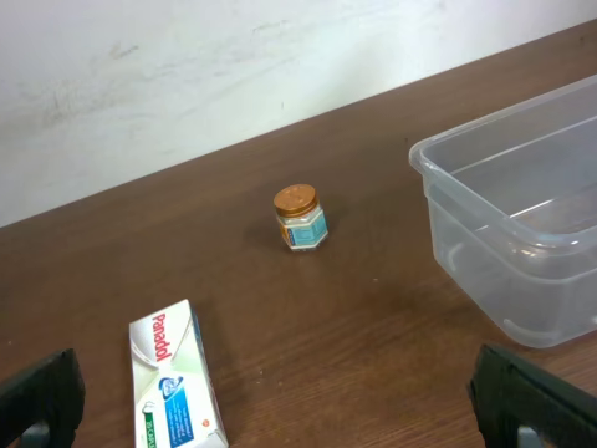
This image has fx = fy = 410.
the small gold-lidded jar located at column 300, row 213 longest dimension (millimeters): 62
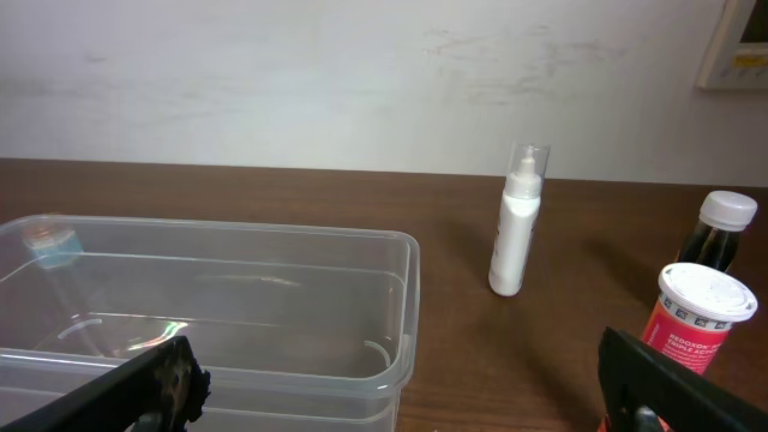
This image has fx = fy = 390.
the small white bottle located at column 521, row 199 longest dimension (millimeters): 137
